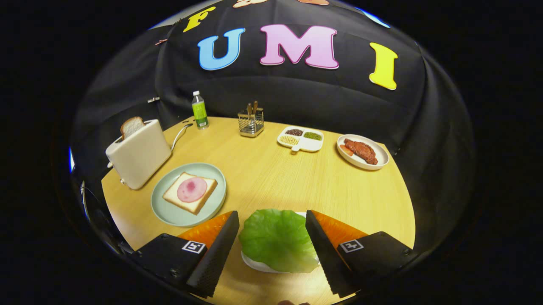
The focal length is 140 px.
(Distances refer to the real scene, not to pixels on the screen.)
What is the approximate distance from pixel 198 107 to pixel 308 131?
50.8 cm

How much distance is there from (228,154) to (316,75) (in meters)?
0.53

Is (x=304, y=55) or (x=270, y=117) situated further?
(x=270, y=117)

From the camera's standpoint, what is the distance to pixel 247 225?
20.5 centimetres

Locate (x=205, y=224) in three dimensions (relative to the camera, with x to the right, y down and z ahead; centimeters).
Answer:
(-6.6, 7.2, 10.5)

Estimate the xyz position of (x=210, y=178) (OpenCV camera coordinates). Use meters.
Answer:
(-0.162, 0.058, 0.321)

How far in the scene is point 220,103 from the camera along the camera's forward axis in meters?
0.72

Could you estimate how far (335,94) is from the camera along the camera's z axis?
528 mm

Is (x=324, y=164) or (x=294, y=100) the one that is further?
(x=294, y=100)

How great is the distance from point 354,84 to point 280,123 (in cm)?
44.1

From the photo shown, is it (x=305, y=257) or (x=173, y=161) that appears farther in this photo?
(x=173, y=161)

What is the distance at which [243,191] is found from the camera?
302 millimetres

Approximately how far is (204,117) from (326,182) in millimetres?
610

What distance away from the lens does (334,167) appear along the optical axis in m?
0.37

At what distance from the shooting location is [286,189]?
30.6 centimetres

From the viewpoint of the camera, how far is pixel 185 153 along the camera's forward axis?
433mm

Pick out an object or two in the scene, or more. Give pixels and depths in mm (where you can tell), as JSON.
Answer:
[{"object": "round wooden table", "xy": [297, 186], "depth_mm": 315}, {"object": "pale green plate", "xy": [169, 212], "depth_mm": 222}, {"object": "wire cutlery holder", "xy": [251, 122]}, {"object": "green lettuce leaf", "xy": [278, 239]}, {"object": "round pink ham slice", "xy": [191, 189], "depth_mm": 264}, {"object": "small white tray", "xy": [254, 263]}]

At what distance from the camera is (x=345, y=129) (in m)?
0.62
